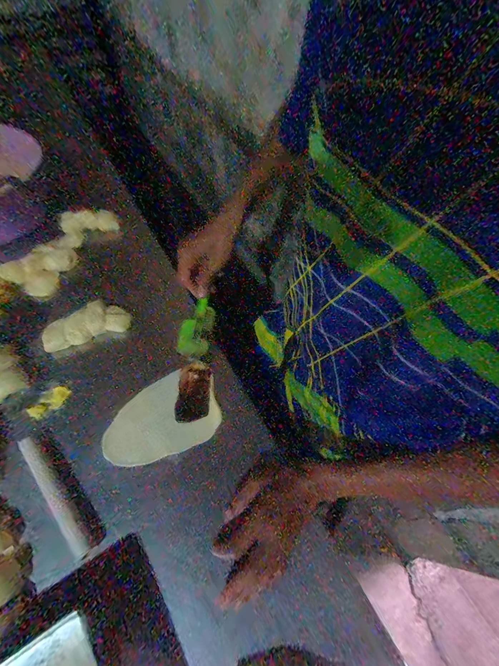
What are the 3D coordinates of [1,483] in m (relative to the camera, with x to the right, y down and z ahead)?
(-0.310, 0.188, 0.349)

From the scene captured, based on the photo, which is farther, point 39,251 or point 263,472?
point 39,251

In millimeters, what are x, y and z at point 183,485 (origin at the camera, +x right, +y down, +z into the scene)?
(-88, 204, 374)

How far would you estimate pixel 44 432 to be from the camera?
1.286ft

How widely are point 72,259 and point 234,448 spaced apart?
0.476 metres

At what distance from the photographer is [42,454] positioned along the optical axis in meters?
0.376

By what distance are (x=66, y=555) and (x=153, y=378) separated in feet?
0.752

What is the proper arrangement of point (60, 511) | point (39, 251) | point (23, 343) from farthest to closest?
point (39, 251) > point (23, 343) > point (60, 511)

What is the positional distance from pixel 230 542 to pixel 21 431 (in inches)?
12.54

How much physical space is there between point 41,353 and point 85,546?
0.937 ft

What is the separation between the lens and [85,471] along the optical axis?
37.3 centimetres

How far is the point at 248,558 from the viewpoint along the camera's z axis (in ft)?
1.049

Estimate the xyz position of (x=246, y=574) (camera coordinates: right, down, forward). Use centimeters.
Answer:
(-0.3, 27.1, 31.4)

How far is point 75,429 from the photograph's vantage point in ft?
1.322

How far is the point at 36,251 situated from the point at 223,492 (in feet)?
1.777

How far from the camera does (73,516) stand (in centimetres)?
34.4

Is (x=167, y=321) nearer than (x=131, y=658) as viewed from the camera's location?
No

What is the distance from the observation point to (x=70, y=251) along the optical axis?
0.554 meters

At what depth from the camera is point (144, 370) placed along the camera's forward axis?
453mm

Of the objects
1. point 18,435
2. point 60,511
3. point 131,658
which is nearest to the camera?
point 131,658

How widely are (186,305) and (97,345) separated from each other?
0.164m

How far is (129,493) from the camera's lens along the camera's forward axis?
0.364 m

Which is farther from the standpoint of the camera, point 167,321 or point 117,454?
point 167,321
